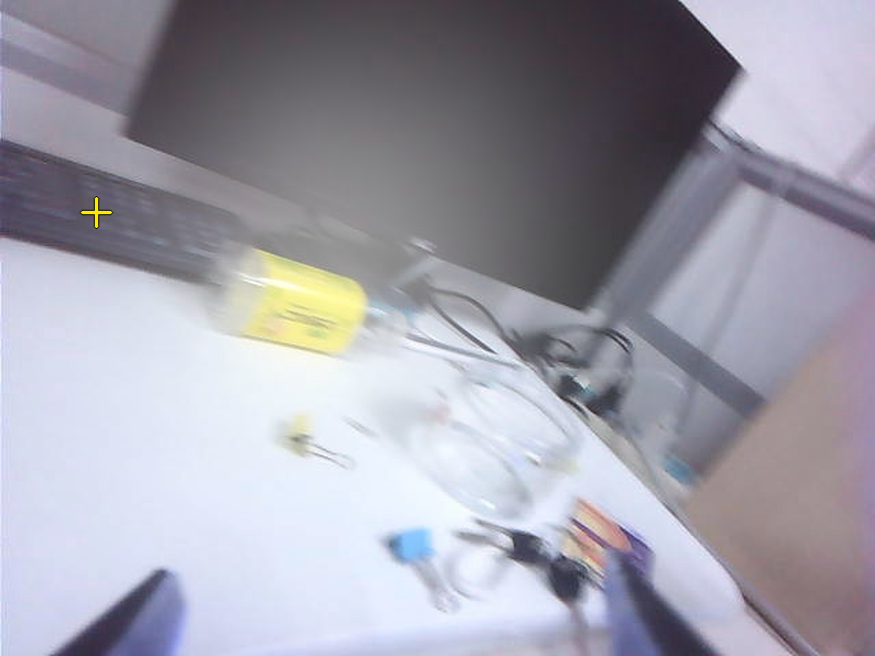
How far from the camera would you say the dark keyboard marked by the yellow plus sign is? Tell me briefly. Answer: Its depth is about 44.6 centimeters.
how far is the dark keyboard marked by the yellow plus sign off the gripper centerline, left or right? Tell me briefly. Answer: It's 24.6 centimeters left.
